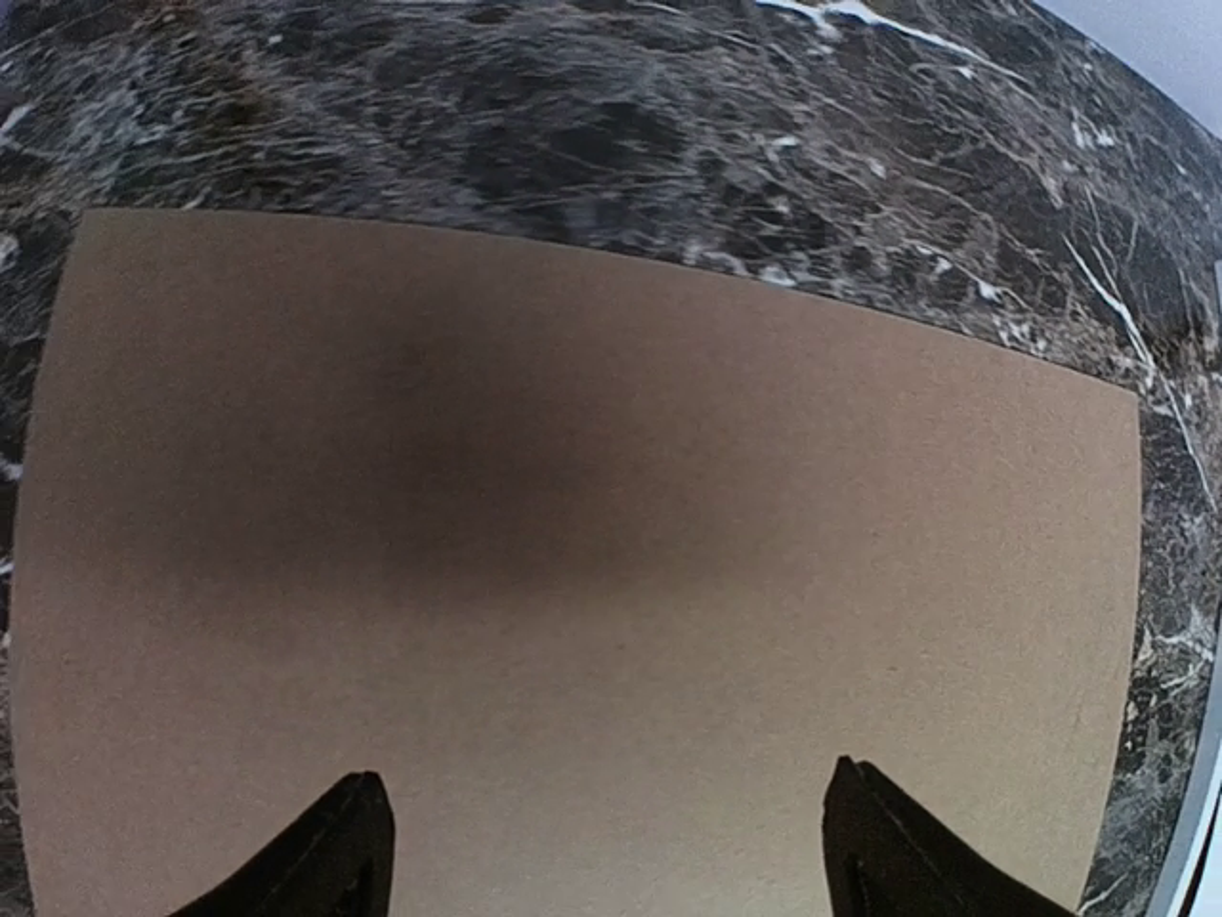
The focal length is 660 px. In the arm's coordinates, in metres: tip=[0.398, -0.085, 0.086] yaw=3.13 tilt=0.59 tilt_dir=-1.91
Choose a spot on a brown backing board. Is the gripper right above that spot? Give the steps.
Brown backing board: pixel (579, 543)
Going straight down, the gripper lands at: (550, 709)
Gap right in the image ~ 0.008 m
Gap up in the image ~ 0.044 m
Image right, in the arm's axes = (cos(yaw), sin(yaw)) = (cos(3.13), sin(3.13)) = (-1.000, 0.012)
Image up, in the arm's axes = (-sin(yaw), cos(yaw)) = (-0.012, -1.000)
Move = gap right * image right + gap up * image up = 0.008 * (-1.000, 0.012) + 0.044 * (-0.012, -1.000) = (-0.009, -0.044) m
Target = tip + move = (0.398, -0.085) + (-0.009, -0.044) = (0.389, -0.129) m
Length of the move = sqrt((-0.009)**2 + (-0.044)**2) = 0.045 m
Lined up (within 0.02 m)? 0.045 >= 0.02, so no
